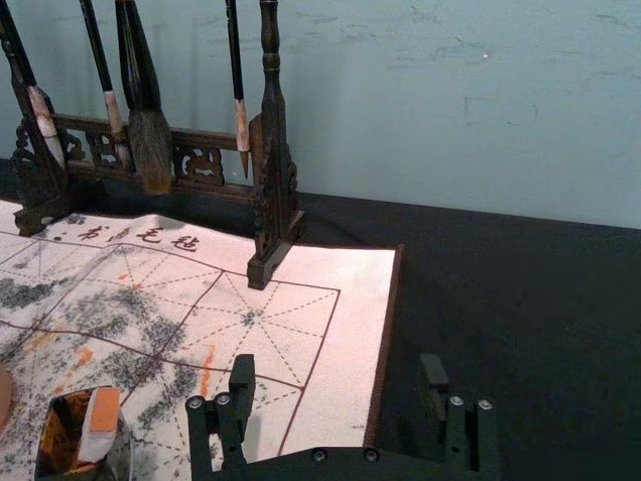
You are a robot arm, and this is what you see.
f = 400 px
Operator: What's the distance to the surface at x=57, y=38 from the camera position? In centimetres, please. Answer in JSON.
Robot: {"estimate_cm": 44.9}
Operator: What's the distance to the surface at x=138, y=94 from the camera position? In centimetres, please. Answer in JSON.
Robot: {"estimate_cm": 29.0}
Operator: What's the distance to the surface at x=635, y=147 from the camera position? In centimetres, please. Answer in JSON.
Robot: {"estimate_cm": 35.6}
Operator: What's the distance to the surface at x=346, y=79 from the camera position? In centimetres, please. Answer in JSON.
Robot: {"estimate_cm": 38.9}
